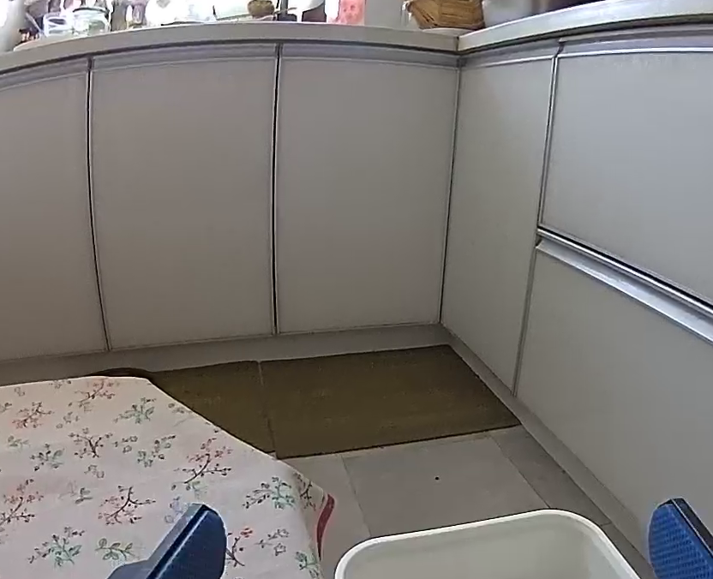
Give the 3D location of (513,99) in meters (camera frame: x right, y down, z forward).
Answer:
(0.275, -0.356, 0.900)

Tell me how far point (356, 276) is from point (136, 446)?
30.56 inches

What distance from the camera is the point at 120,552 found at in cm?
35.6

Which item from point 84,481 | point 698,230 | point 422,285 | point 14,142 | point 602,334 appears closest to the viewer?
point 84,481

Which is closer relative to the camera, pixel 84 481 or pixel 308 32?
pixel 84 481

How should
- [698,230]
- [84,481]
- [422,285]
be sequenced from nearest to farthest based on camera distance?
[84,481]
[698,230]
[422,285]

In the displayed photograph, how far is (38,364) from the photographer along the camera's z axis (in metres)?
1.112

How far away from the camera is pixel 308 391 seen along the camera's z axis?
1132mm

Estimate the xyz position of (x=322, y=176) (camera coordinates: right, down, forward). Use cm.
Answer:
(-7.6, -24.5, 112.5)

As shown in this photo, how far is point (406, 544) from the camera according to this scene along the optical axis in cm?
37.6

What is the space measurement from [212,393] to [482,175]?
2.399 ft

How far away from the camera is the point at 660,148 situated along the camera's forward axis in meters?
0.557

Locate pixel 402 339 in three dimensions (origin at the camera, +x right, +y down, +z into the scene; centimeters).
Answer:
(11.3, 12.4, 130.8)

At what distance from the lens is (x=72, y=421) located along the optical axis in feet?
1.734

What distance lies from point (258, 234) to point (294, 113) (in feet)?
0.880

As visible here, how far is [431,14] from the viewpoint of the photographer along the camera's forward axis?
113.3 cm

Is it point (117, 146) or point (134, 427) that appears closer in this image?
point (134, 427)

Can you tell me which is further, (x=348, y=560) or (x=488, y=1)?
(x=488, y=1)

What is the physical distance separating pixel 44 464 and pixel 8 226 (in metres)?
0.774

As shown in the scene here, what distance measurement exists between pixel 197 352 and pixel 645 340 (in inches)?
37.74

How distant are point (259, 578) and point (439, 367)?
3.061 feet

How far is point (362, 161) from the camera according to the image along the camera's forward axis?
1.136 metres

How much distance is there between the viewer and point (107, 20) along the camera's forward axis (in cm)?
129.4
